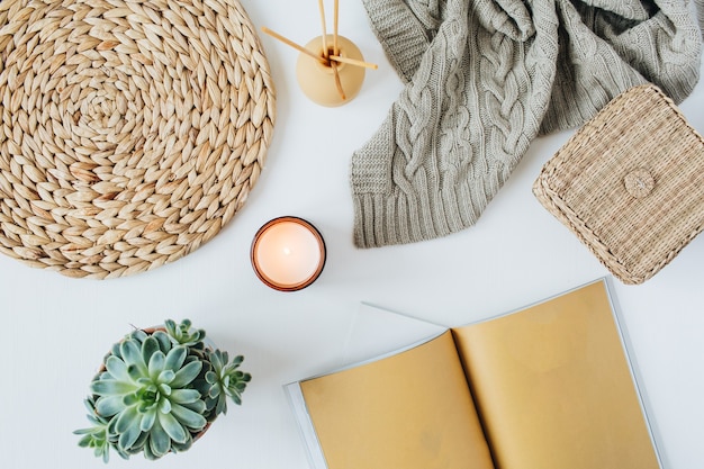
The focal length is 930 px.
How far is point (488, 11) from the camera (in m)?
0.95
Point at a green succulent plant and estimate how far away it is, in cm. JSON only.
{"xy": [160, 391], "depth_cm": 82.8}
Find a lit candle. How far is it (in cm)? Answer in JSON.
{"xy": [288, 253], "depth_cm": 94.9}
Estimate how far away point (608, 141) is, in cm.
91.5
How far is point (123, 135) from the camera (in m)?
0.93
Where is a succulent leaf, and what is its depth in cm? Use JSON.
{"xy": [111, 387], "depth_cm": 83.6}
